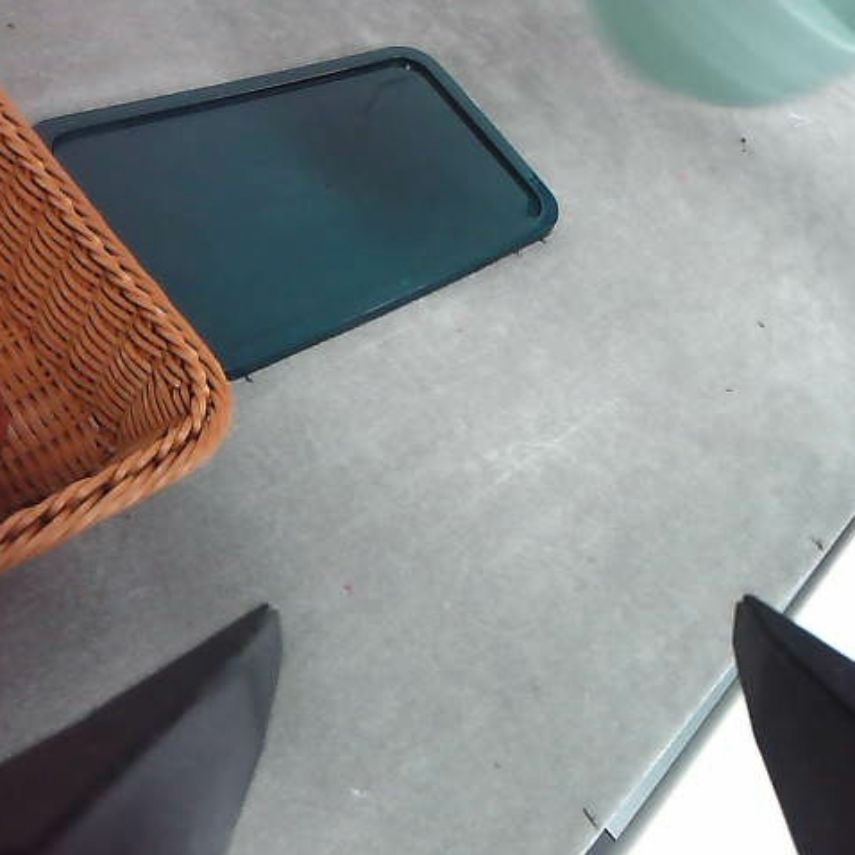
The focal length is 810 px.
(1) For alignment with the dark tray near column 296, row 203, is a left correction of the hand required?
Solution: yes
(2) how much left or right till im lined up with the basket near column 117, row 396
Solution: I'd say 6.2 in to the left.
(3) What distance along the pointing axis separates the jaws from the basket?
Solution: Still 8.0 in.
(4) distance camera the dark tray
Solution: 17.3 in, roughly.
